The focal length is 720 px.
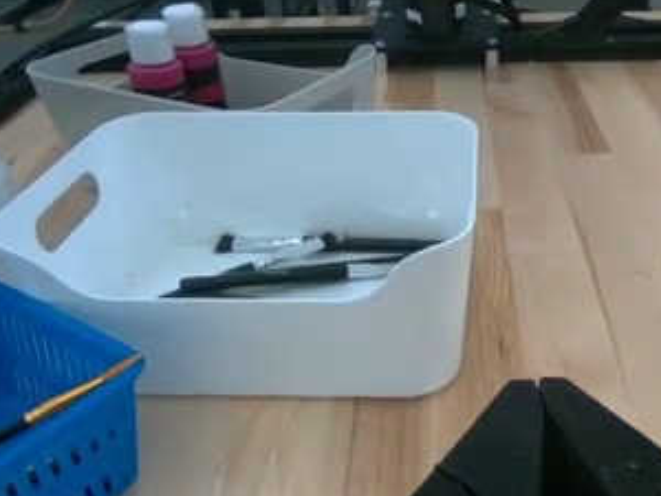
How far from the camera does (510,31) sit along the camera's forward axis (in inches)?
27.49

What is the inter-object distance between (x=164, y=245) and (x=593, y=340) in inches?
9.74

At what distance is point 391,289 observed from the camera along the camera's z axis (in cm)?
27.5

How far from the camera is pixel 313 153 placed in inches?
15.70

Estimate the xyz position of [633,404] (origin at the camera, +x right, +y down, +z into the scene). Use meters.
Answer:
(0.131, 0.068, 0.289)

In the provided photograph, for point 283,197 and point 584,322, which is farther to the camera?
point 283,197

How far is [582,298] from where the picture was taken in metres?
0.358

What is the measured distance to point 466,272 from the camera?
28.7cm

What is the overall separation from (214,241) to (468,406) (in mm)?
196

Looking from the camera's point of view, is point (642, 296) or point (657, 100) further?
point (657, 100)

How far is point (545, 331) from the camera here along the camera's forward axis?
1.112ft

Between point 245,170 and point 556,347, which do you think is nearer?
point 556,347

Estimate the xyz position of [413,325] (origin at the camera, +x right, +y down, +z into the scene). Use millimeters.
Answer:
(34, 31, 285)

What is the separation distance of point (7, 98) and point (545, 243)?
49.1cm

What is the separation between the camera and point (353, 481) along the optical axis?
27.8 centimetres

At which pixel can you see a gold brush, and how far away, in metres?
[80,389], 0.262 metres

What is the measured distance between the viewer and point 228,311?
0.971 feet

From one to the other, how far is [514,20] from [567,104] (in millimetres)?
162
